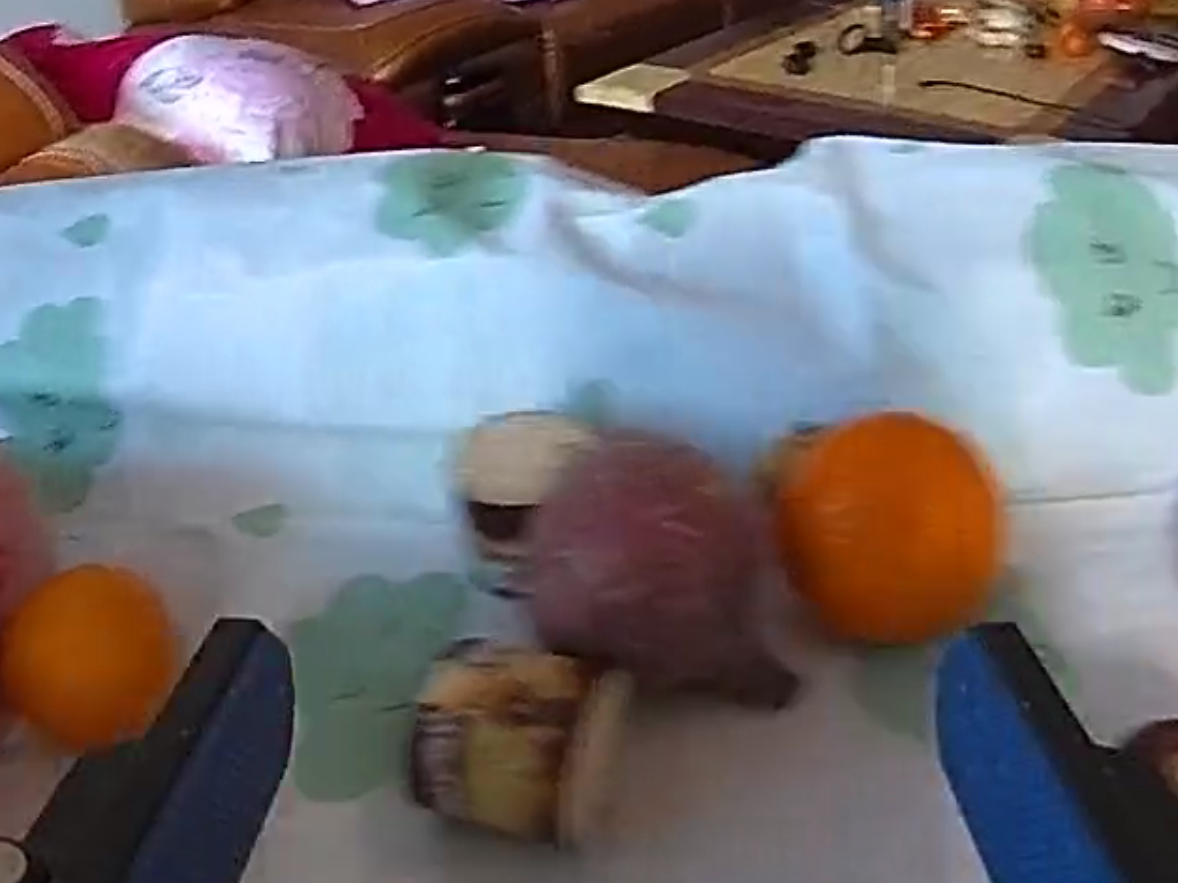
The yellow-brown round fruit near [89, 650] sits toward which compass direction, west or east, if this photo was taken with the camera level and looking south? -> east
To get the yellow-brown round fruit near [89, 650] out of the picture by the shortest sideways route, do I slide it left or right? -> left
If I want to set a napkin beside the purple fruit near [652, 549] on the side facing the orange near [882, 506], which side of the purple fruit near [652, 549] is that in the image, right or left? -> right
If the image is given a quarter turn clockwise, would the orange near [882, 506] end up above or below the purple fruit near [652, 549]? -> below
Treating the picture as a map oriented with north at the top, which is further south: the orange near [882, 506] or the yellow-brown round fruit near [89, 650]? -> the yellow-brown round fruit
